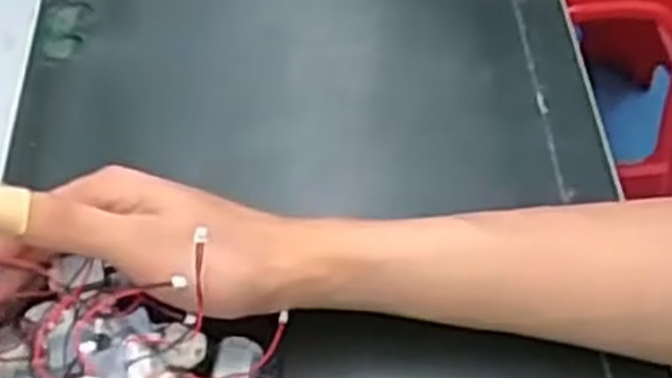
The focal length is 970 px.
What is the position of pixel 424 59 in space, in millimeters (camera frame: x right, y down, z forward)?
(49, -72, 543)

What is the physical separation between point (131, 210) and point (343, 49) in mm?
210

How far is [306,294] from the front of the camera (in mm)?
387

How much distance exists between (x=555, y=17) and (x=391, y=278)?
0.249 meters

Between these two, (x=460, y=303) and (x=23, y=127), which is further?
(x=23, y=127)

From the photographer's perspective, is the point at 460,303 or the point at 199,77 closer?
the point at 460,303

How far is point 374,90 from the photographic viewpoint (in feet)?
1.738

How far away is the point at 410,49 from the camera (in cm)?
54.5

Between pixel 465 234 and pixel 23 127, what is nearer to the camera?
pixel 465 234

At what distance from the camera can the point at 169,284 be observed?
360mm

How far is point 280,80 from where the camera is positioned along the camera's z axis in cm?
53.0

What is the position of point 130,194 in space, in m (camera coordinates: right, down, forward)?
(-0.079, 0.002, 0.376)

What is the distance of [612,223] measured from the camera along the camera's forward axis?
389 millimetres

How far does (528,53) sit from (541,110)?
0.136ft

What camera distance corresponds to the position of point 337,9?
566 millimetres

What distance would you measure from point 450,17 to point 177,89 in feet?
0.529

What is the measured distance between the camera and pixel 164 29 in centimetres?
55.1

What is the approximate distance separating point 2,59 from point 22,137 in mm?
54

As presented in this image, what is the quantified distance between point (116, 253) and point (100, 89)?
19.1cm

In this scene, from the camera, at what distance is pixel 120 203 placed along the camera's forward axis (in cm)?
37.3

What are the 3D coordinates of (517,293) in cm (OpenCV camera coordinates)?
(7.3, 4.2, 38.8)
